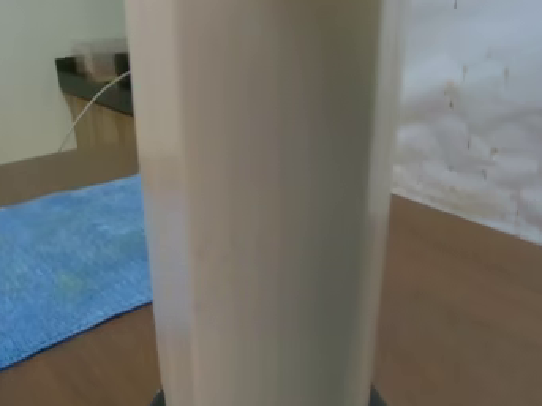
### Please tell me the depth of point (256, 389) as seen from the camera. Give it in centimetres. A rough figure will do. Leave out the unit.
6

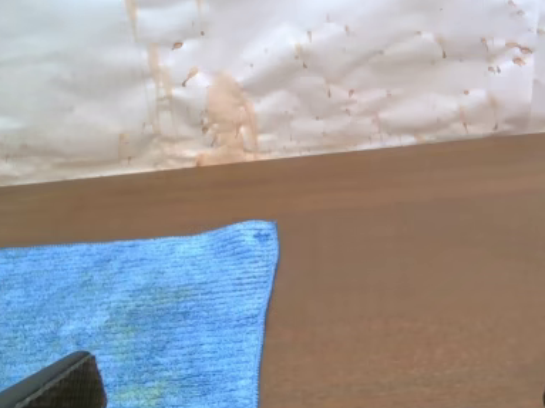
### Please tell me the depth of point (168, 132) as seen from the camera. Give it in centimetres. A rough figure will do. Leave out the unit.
62

